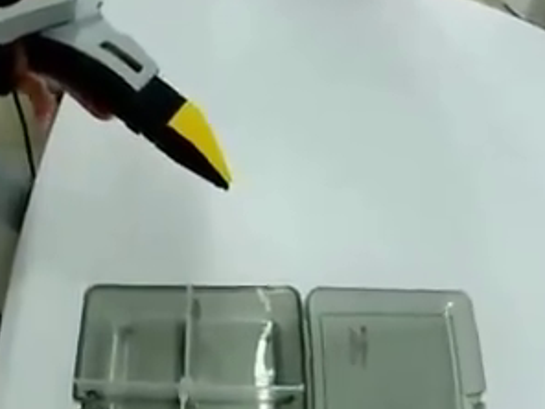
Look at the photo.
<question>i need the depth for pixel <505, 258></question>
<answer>about 28.8 centimeters</answer>
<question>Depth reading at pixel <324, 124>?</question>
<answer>about 34.4 centimeters</answer>
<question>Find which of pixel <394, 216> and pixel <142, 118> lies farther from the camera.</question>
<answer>pixel <394, 216></answer>
